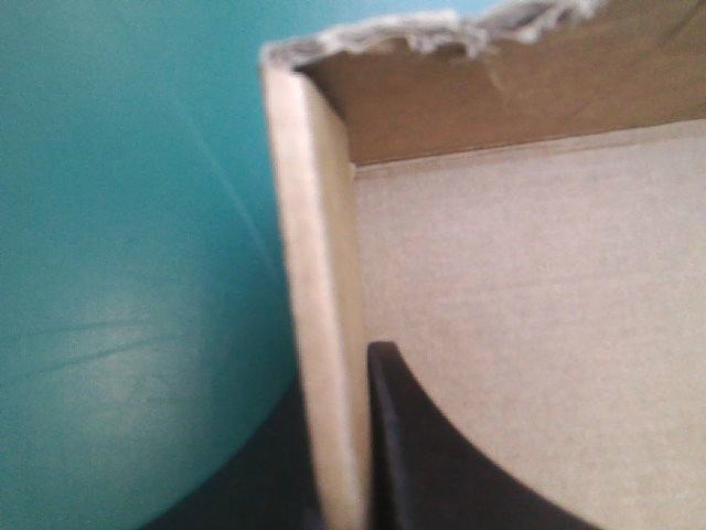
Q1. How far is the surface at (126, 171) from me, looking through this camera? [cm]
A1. 15.6

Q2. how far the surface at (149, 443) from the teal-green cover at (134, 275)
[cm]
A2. 4.9

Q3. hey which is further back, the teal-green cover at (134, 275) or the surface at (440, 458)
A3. teal-green cover at (134, 275)

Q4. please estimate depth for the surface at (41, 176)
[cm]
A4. 15.8

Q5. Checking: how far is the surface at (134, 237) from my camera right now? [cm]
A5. 15.6

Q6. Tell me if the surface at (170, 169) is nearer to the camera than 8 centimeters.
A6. Nope.

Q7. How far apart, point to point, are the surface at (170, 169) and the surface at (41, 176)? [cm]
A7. 3.8

